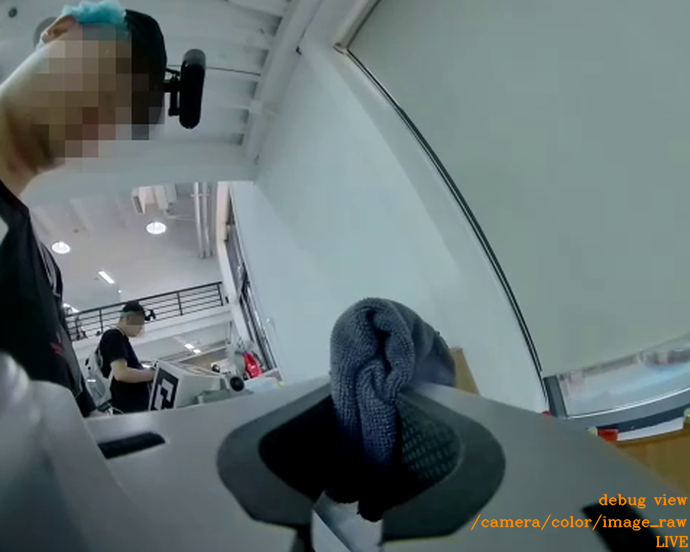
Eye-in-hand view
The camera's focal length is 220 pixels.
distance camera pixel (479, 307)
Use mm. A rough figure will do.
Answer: 512
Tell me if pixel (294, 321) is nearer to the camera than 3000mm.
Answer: Yes.
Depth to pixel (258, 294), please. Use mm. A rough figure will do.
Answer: 2499
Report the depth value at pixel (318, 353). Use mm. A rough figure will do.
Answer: 1449
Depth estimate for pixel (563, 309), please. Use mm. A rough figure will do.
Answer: 458
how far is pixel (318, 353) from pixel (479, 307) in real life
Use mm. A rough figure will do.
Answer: 1167
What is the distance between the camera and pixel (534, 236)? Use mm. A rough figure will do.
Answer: 504
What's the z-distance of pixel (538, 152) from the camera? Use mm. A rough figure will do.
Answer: 435
